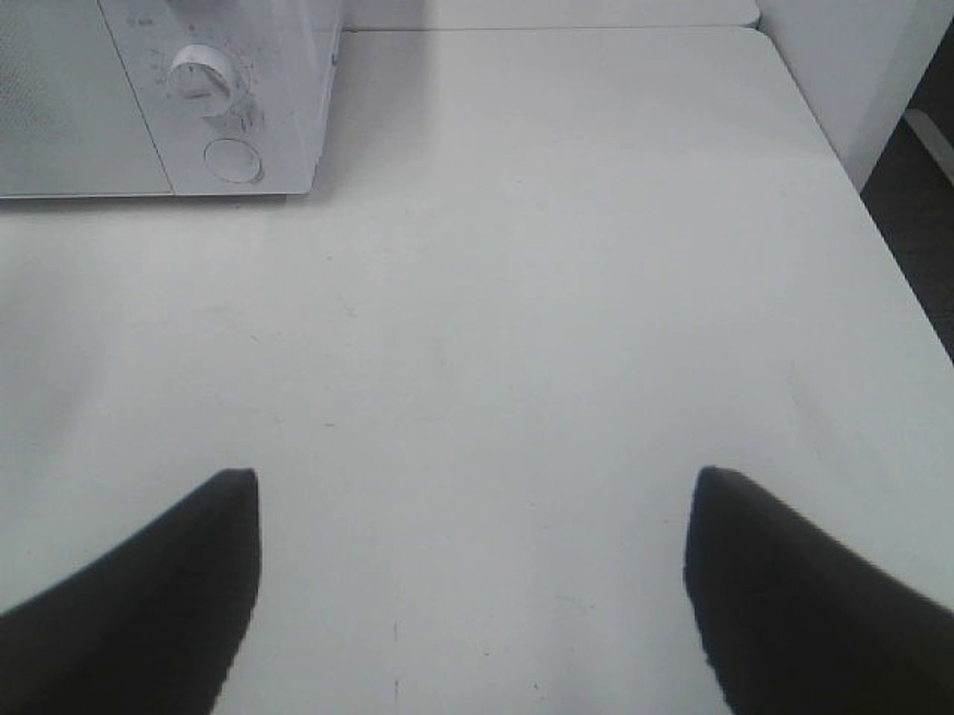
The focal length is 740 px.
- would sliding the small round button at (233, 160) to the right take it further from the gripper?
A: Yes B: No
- B
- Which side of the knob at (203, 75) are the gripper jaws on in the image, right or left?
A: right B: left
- A
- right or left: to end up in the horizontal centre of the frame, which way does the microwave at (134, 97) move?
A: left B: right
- B
